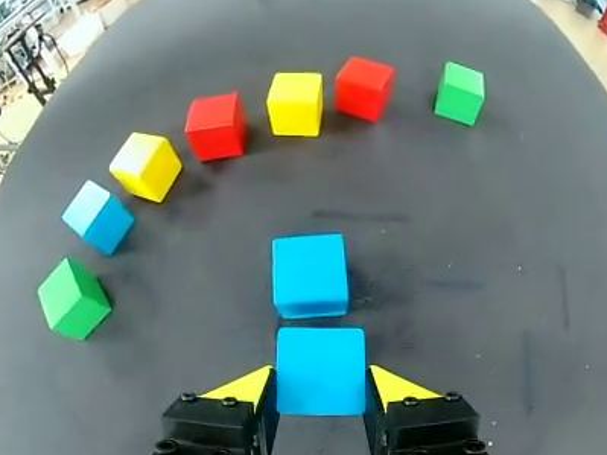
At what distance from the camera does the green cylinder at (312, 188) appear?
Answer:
I can't answer that: there isn't a green cylinder in the photo.
